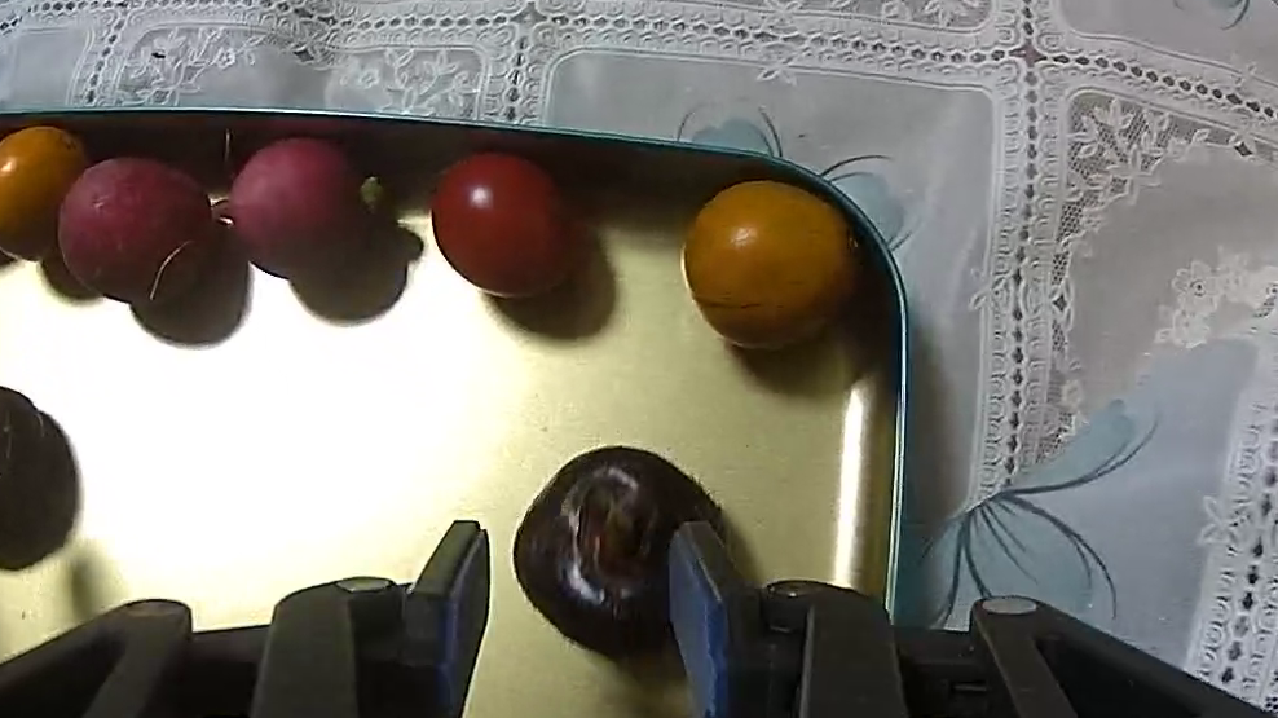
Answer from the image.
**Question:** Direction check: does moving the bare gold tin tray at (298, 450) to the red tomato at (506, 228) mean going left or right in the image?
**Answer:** Right

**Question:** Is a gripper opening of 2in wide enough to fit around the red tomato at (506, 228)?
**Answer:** Yes

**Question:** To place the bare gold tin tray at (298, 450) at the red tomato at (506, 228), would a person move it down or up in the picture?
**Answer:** Up

